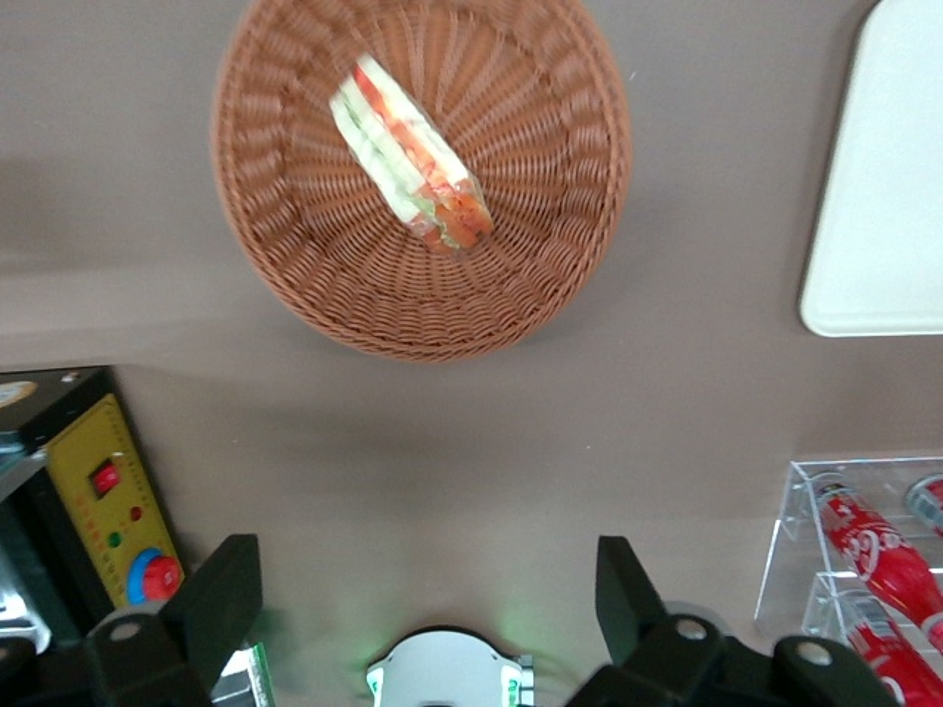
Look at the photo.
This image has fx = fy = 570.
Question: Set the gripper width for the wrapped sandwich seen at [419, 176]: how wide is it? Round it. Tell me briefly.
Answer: About 5 centimetres.

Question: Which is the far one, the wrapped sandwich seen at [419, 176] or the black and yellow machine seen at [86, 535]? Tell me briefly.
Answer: the black and yellow machine

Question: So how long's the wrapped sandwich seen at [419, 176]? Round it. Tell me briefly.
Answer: Approximately 15 centimetres.

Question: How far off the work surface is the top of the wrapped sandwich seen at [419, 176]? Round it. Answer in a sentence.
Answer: Its top is 13 centimetres up.

